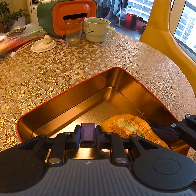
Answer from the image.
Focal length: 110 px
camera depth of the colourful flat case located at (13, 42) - 26.2 centimetres
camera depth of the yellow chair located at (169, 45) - 62.1 centimetres
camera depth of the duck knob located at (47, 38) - 30.1 centimetres
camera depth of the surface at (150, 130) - 14.9 centimetres
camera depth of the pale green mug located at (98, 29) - 30.1 centimetres
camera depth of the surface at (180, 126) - 11.5 centimetres
